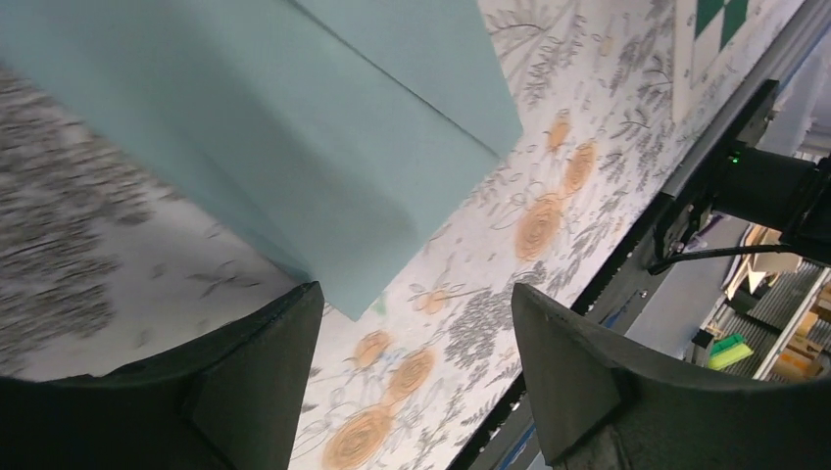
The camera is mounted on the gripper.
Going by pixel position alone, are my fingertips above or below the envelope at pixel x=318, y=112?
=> below
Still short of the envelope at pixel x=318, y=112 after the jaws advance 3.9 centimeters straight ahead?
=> no
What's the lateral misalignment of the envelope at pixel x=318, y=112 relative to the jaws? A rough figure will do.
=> left 3 centimeters
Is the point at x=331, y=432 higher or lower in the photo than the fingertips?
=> lower
